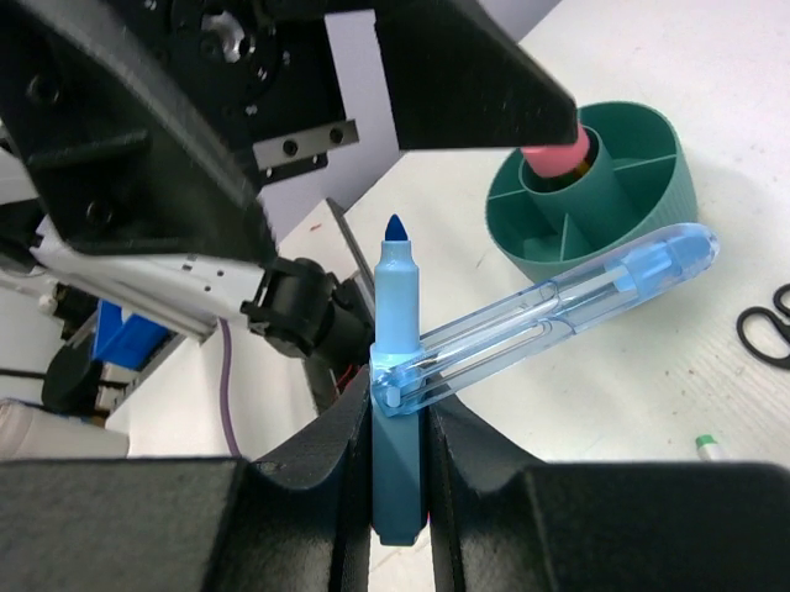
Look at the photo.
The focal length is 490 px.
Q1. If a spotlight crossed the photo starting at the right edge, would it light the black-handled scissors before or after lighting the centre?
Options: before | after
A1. before

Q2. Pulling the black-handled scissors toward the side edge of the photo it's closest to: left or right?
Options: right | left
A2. right

